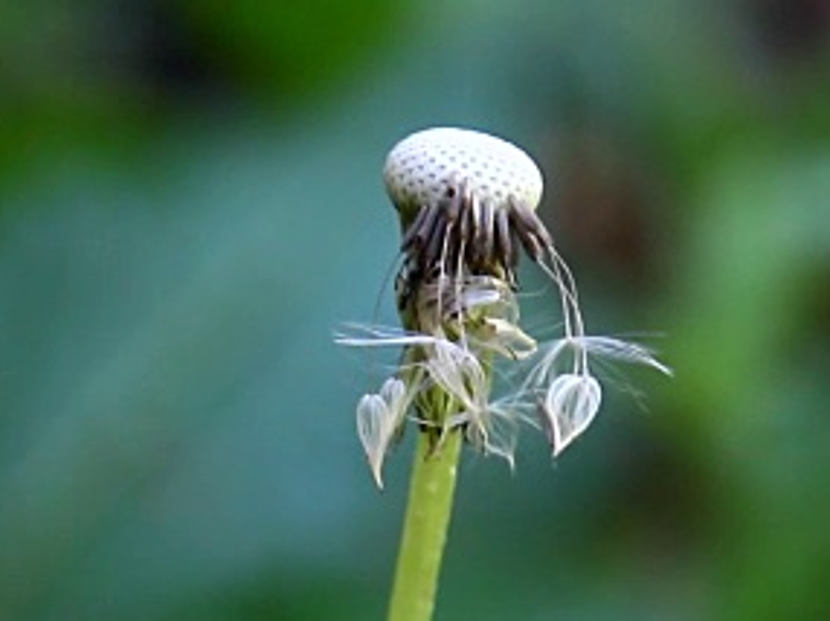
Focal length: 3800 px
### Tell me the distance from the viewpoint to the withered flower head at x=477, y=306. I need it in meters. No need to be exact. Return JSON.
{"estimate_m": 0.25}

### Tell me the distance from the viewpoint to the white seed head at x=459, y=166. I need it in meters. No need to be exact. Return JSON.
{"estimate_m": 0.24}

### Between the white seed head at x=459, y=166 and the withered flower head at x=477, y=306, what's the distance, in meters? No need to be exact. Return JSON.
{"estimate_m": 0.01}

